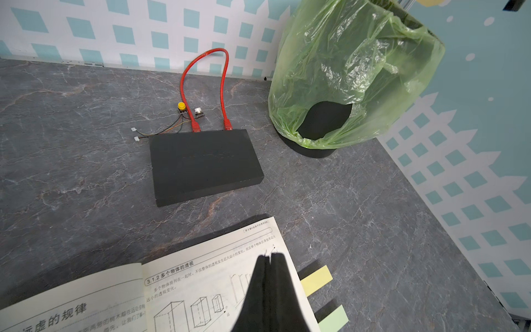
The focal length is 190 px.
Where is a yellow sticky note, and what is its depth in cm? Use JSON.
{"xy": [319, 278], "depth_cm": 26.3}
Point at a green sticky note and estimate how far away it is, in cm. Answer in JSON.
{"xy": [336, 319], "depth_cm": 24.6}
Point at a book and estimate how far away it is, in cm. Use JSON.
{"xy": [181, 293], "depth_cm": 20.3}
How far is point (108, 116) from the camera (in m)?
0.299
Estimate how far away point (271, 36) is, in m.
0.475
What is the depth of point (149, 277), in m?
0.201
